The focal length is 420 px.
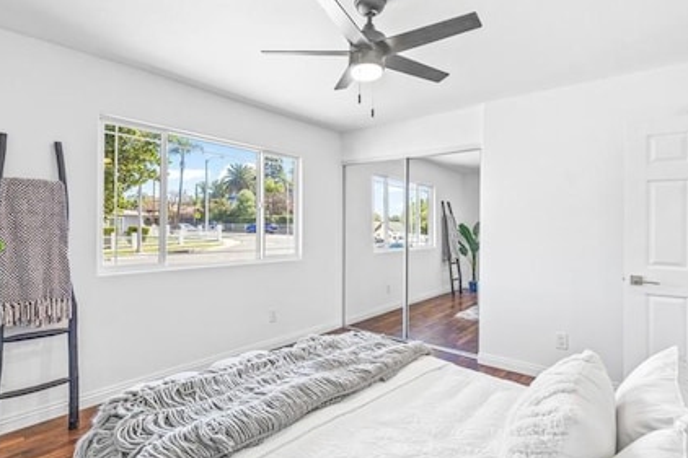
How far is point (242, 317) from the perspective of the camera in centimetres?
394

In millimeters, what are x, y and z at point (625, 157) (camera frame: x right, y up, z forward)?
(1962, 508, 3170)

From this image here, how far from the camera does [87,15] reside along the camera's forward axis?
2.25m

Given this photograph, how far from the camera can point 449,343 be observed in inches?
176

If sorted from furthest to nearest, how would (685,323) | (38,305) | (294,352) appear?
(685,323), (38,305), (294,352)

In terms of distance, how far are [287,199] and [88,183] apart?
6.88 feet

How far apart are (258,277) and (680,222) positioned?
3301 millimetres

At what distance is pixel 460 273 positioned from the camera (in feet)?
16.1

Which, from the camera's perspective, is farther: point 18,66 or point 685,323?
point 685,323

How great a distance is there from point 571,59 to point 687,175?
1.06 m

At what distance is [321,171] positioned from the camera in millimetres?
4881

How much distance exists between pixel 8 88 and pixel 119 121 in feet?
2.35

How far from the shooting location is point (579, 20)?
2528 mm

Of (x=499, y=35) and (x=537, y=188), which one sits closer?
(x=499, y=35)

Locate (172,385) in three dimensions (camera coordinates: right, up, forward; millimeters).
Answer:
(-661, -596, 1559)

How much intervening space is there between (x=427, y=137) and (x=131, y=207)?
2.94 metres

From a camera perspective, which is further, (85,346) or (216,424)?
(85,346)

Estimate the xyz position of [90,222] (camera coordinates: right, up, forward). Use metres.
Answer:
(-1.80, 0.05, 2.84)

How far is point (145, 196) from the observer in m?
3.22

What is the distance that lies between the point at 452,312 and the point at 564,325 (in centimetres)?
152

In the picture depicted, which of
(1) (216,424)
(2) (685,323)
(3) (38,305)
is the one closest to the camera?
(1) (216,424)

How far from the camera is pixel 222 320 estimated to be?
3746mm

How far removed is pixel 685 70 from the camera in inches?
125
